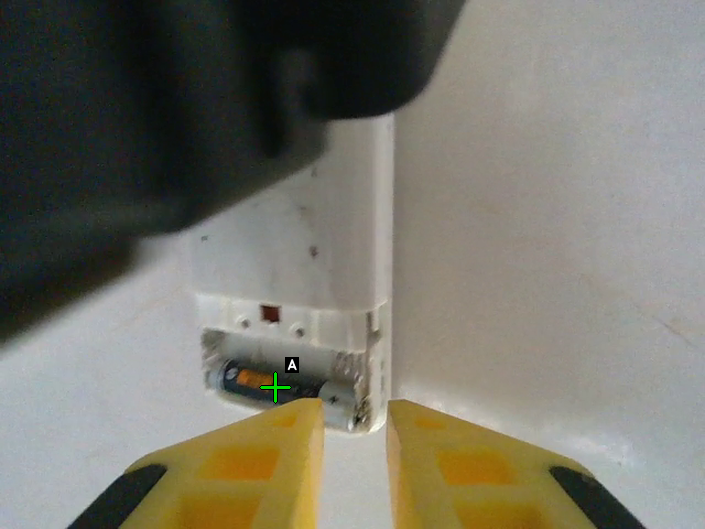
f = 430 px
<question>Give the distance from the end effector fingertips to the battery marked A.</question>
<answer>3.0 cm</answer>
